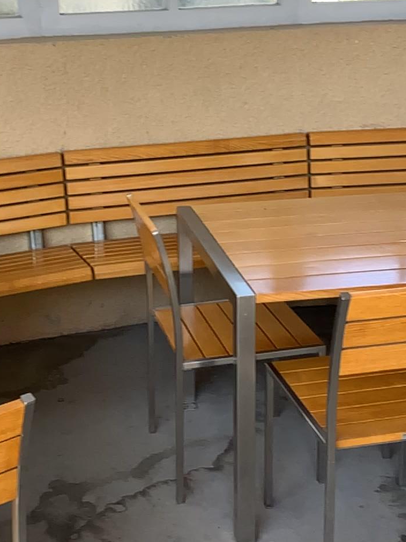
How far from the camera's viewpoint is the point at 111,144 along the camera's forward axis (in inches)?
151

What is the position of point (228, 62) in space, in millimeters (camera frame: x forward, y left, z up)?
(3910, -113, 894)

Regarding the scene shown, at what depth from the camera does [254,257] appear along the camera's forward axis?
2.62 metres

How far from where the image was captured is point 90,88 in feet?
12.4

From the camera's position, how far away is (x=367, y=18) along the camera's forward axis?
4.03 m

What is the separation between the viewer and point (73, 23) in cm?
376

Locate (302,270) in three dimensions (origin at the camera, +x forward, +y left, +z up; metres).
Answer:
(2.56, -0.27, 0.00)

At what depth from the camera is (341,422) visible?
2408 mm

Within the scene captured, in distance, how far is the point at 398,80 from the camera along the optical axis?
13.3 feet

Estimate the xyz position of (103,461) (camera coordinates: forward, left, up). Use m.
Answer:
(3.05, 0.32, -0.61)

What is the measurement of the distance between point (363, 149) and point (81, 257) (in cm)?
137

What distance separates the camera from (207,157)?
393 cm

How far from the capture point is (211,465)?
9.98 ft
